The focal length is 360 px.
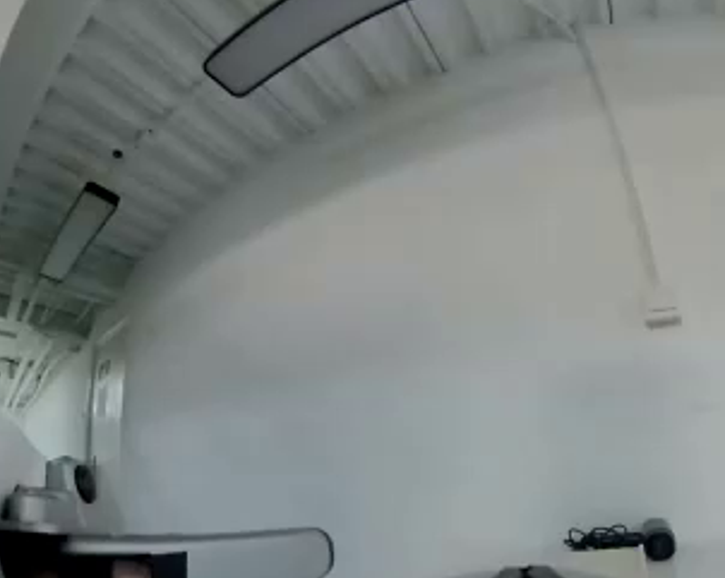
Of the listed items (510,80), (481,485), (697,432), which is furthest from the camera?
(510,80)

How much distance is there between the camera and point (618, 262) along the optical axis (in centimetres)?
77.2

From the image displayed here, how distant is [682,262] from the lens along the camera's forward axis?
664mm

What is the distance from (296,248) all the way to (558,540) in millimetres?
1411

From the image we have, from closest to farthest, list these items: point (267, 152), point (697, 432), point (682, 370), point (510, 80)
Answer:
1. point (697, 432)
2. point (682, 370)
3. point (510, 80)
4. point (267, 152)

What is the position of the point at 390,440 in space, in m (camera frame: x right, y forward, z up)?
(0.059, 1.004, -0.427)

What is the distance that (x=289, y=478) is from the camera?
3.987 feet

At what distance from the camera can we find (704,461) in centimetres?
47.0

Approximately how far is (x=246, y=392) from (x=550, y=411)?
1196 millimetres

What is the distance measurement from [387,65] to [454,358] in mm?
1290

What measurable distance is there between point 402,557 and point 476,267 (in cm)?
86.4

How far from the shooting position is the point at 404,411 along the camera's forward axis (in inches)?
39.65

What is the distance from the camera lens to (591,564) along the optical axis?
0.357m

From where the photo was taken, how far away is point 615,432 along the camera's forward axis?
625 mm

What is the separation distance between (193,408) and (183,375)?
21.7 centimetres

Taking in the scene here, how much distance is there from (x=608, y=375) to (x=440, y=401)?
456mm

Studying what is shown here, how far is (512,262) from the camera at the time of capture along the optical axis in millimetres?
962

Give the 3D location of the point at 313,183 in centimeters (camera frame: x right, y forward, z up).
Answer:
(-22.4, 171.2, 45.7)

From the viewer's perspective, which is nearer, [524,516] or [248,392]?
[524,516]

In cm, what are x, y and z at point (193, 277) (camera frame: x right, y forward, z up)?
(-94.0, 216.4, 8.9)

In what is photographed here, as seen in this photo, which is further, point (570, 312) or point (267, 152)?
point (267, 152)

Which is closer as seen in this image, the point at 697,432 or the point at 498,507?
the point at 697,432

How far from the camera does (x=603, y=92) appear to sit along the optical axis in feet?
3.293
